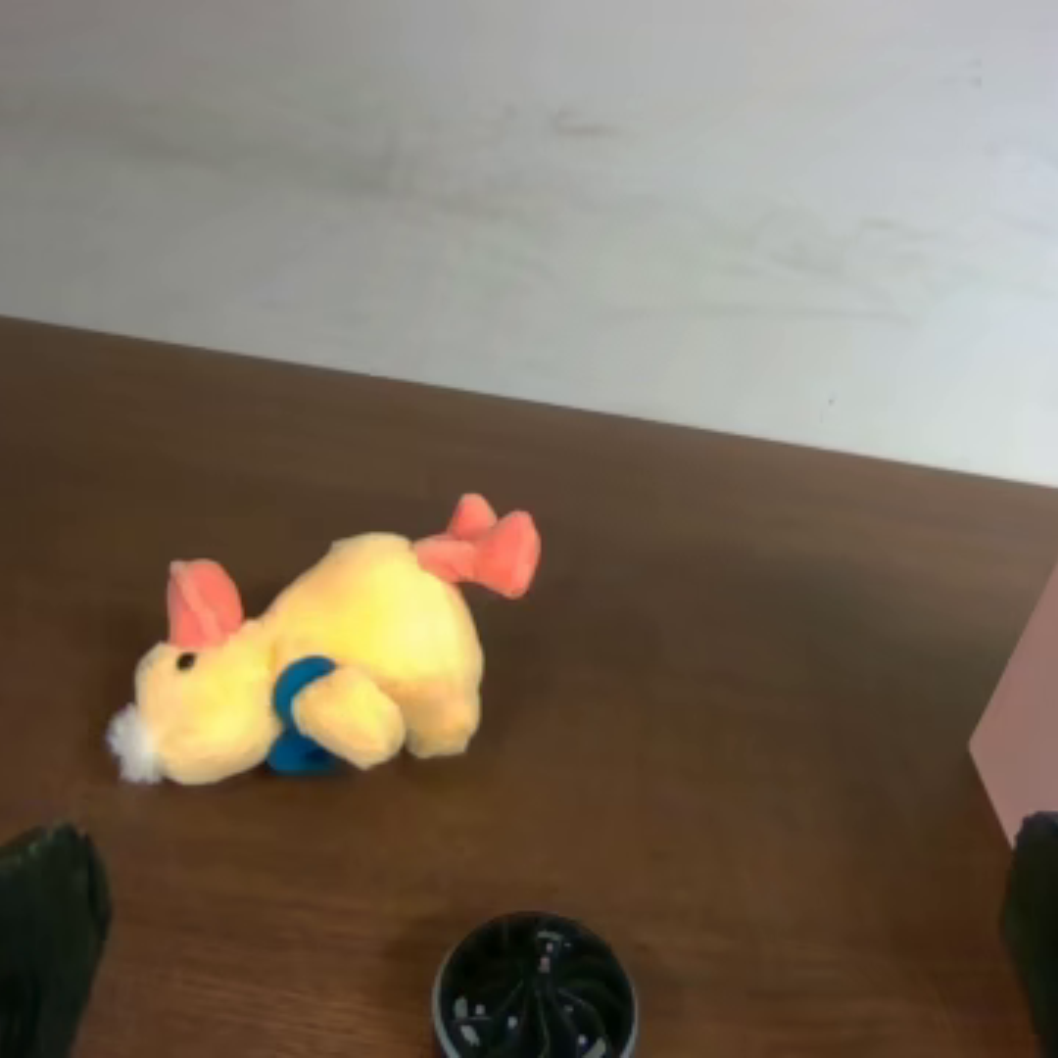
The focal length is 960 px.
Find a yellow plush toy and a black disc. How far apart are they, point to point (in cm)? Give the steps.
Yellow plush toy: at (301, 689), depth ≈ 30.1 cm
Black disc: at (536, 997), depth ≈ 23.6 cm
Gap across the image ≈ 10.1 cm
Depth gap = 30.1 − 23.6 = 6.5 cm
Straight-line distance = √(gap across the image² + depth gap²) = √(10.1² + 6.5²) = 12.0 cm
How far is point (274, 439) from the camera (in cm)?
52.5
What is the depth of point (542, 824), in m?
0.318
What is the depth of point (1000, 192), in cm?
53.5
